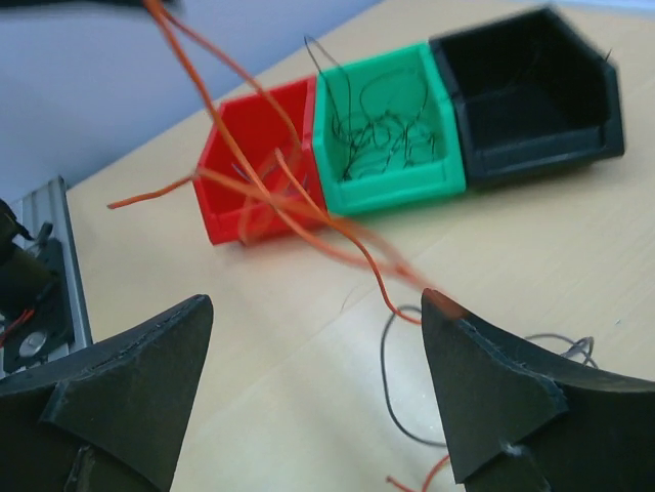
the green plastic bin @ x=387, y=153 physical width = 11.7 centimeters
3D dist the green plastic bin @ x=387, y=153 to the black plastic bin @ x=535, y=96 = 16.6 centimeters
